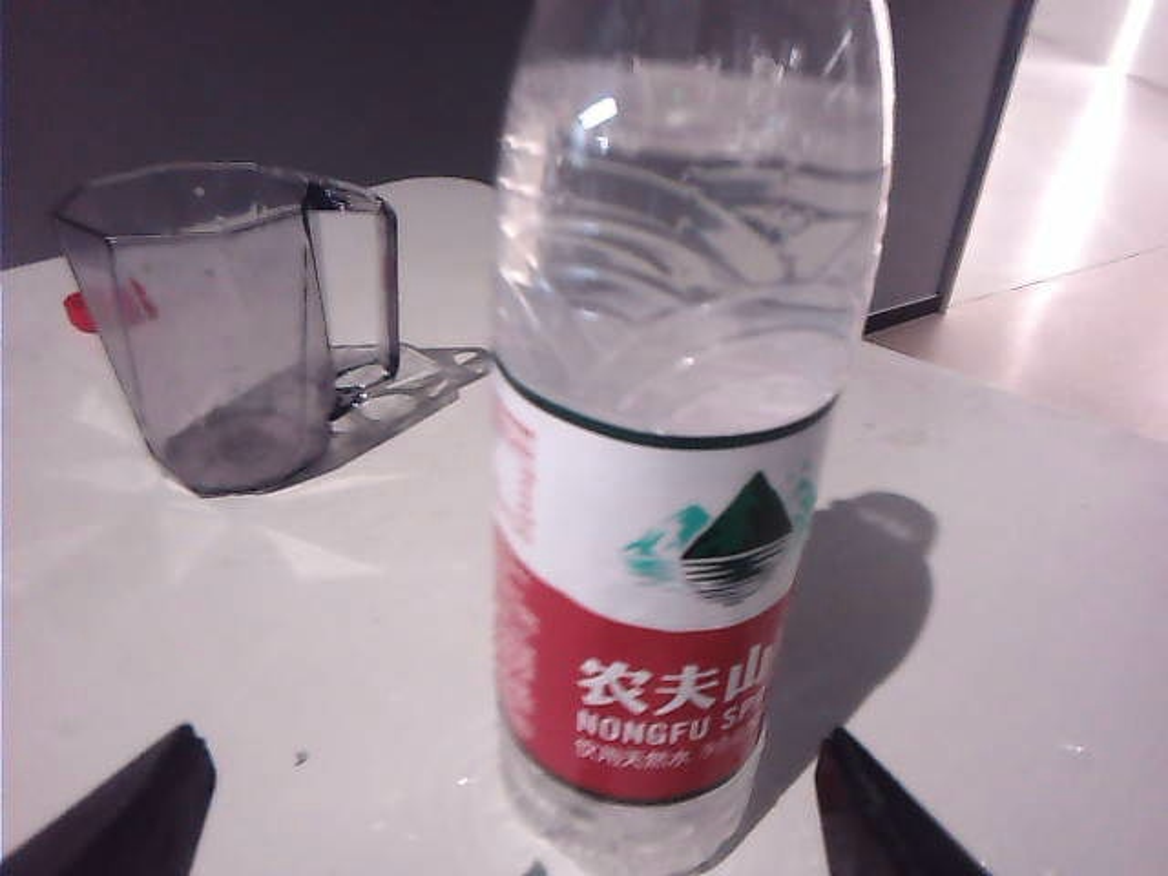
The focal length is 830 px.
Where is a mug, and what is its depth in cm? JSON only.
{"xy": [219, 327], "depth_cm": 27.5}
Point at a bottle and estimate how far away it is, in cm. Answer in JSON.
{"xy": [676, 457], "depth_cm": 12.8}
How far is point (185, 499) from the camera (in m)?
0.317
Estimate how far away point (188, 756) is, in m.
0.095
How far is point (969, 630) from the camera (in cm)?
27.6
